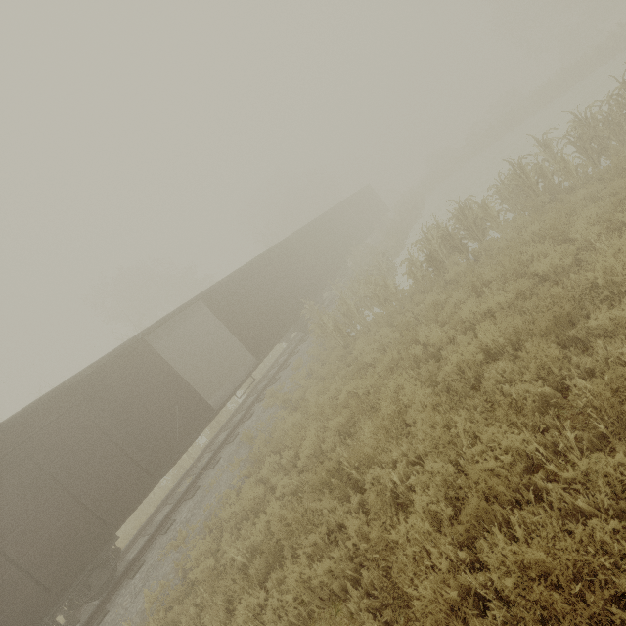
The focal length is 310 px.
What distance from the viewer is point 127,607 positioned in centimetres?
698

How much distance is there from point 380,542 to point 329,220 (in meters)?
21.5

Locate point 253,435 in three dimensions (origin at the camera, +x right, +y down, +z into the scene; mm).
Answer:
(-1959, 4063, 10359)

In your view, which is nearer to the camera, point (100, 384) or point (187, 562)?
point (187, 562)

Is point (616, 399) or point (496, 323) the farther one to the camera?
point (496, 323)

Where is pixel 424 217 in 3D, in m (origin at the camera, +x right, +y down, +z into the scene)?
(9.90, -8.43, 27.66)

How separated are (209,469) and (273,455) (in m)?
3.44

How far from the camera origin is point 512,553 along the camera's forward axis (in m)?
2.71

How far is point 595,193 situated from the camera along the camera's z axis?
751 centimetres

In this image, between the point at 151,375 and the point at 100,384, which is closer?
the point at 100,384

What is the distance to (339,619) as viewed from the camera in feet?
13.0

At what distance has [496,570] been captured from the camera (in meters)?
2.83

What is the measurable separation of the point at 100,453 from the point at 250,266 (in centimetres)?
954

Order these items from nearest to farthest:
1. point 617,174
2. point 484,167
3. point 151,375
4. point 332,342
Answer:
point 617,174, point 151,375, point 332,342, point 484,167

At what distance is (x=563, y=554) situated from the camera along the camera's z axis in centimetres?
248

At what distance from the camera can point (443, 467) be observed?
4070mm

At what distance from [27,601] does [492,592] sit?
8.66 m

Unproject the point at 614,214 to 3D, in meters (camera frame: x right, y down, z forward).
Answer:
(5.84, -1.90, 6.06)

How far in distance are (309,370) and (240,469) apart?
14.7ft

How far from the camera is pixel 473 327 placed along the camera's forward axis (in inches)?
271

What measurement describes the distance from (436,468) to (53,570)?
829cm

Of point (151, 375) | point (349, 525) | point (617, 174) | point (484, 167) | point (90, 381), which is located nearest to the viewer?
point (349, 525)

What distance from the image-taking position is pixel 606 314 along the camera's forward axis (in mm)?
4117
